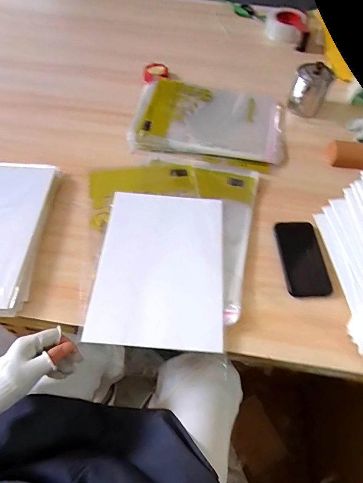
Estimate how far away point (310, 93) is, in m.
0.732
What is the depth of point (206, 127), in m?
0.721
